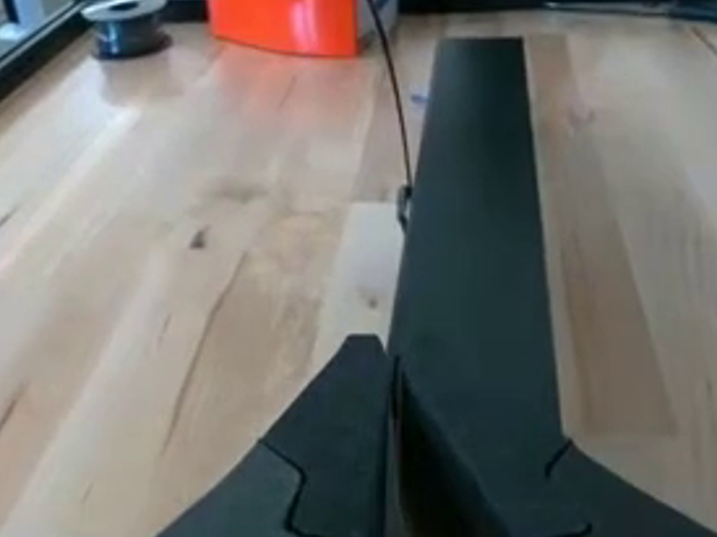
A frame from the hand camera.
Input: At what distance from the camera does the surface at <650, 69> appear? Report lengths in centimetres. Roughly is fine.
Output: 57 centimetres
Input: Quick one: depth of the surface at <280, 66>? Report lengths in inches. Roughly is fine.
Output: 24 inches
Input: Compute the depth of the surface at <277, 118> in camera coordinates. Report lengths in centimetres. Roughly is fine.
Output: 54 centimetres
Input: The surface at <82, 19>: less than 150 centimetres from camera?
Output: yes
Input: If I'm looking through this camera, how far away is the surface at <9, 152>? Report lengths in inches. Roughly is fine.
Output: 21 inches
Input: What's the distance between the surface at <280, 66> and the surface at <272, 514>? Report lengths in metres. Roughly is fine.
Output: 0.58 metres
